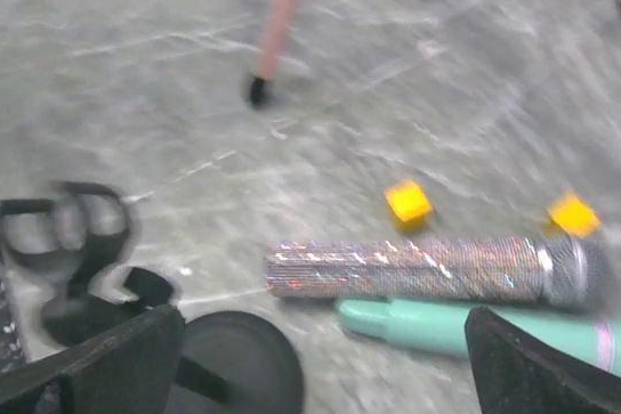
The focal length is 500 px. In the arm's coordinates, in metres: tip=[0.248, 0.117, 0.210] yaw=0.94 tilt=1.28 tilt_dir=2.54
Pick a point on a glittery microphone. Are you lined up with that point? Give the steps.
Glittery microphone: pixel (550, 270)
Where the gripper would land, going straight down: (361, 403)
Error right in the image ~ 0.126 m
Error up in the image ~ 0.077 m
Image right, in the arm's axes = (cos(yaw), sin(yaw)) = (cos(0.94), sin(0.94)) = (0.590, 0.808)
Image up, in the arm's axes = (-sin(yaw), cos(yaw)) = (-0.808, 0.590)
Move = error right * image right + error up * image up = 0.126 * (0.590, 0.808) + 0.077 * (-0.808, 0.590) = (0.012, 0.147) m
Goal = tip + move = (0.248, 0.117) + (0.012, 0.147) = (0.260, 0.264) m
Length of the move = sqrt(0.012**2 + 0.147**2) = 0.147 m
Lined up (within 0.02 m)? 0.147 >= 0.02, so no
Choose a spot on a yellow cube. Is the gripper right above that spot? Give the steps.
Yellow cube: pixel (406, 199)
Where the gripper would land, going straight down: (361, 403)
Error right in the image ~ 0.037 m
Error up in the image ~ 0.145 m
Image right, in the arm's axes = (cos(yaw), sin(yaw)) = (cos(0.94), sin(0.94)) = (0.590, 0.808)
Image up, in the arm's axes = (-sin(yaw), cos(yaw)) = (-0.808, 0.590)
Move = error right * image right + error up * image up = 0.037 * (0.590, 0.808) + 0.145 * (-0.808, 0.590) = (-0.095, 0.115) m
Goal = tip + move = (0.248, 0.117) + (-0.095, 0.115) = (0.153, 0.232) m
Length of the move = sqrt((-0.095)**2 + 0.115**2) = 0.149 m
Lined up (within 0.02 m)? 0.149 >= 0.02, so no
